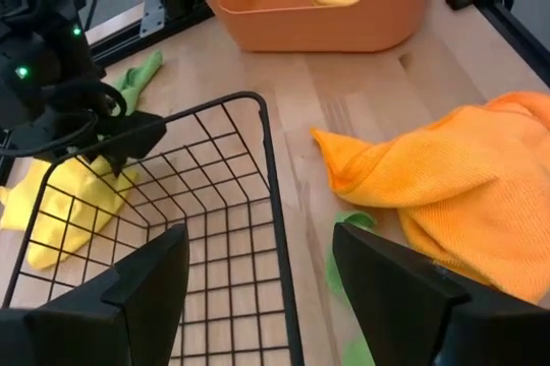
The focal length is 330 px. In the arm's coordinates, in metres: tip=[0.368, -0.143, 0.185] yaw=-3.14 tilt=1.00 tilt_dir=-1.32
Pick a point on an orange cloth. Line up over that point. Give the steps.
Orange cloth: at (462, 173)
Spot straight below the gripper: (335, 344)
Offset right in the picture ≈ 0.112 m
Offset up in the picture ≈ 0.092 m
Picture right, in the arm's axes = (cos(yaw), sin(yaw)) = (cos(-3.14), sin(-3.14)) = (-1.000, -0.002)
Picture up, in the arm's axes = (-sin(yaw), cos(yaw)) = (0.002, -1.000)
Move = offset right · picture right + offset up · picture up = 0.112 · (-1.000, -0.002) + 0.092 · (0.002, -1.000) = (-0.112, -0.092) m
Target = tip + move = (0.368, -0.143) + (-0.112, -0.092) = (0.256, -0.235) m
Distance to move = √((-0.112)² + (-0.092)²) = 0.145 m
Already lined up (within 0.02 m)? 0.145 ≥ 0.02, so no
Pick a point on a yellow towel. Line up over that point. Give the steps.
Yellow towel: at (72, 178)
Spot straight below the gripper: (335, 344)
Offset right in the picture ≈ -0.305 m
Offset up in the picture ≈ 0.218 m
Picture right, in the arm's axes = (cos(yaw), sin(yaw)) = (cos(-3.14), sin(-3.14)) = (-1.000, -0.002)
Picture up, in the arm's axes = (-sin(yaw), cos(yaw)) = (0.002, -1.000)
Move = offset right · picture right + offset up · picture up = -0.305 · (-1.000, -0.002) + 0.218 · (0.002, -1.000) = (0.305, -0.217) m
Target = tip + move = (0.368, -0.143) + (0.305, -0.217) = (0.673, -0.360) m
Distance to move = √(0.305² + (-0.217)²) = 0.374 m
Already lined up (within 0.02 m)? 0.374 ≥ 0.02, so no
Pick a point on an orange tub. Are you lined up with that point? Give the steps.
Orange tub: at (270, 24)
Spot straight below the gripper: (335, 344)
Offset right in the picture ≈ -0.007 m
Offset up in the picture ≈ 0.361 m
Picture right, in the arm's axes = (cos(yaw), sin(yaw)) = (cos(-3.14), sin(-3.14)) = (-1.000, -0.002)
Picture up, in the arm's axes = (-sin(yaw), cos(yaw)) = (0.002, -1.000)
Move = offset right · picture right + offset up · picture up = -0.007 · (-1.000, -0.002) + 0.361 · (0.002, -1.000) = (0.008, -0.361) m
Target = tip + move = (0.368, -0.143) + (0.008, -0.361) = (0.376, -0.504) m
Distance to move = √(0.008² + (-0.361)²) = 0.361 m
Lined up (within 0.02 m)? 0.361 ≥ 0.02, so no
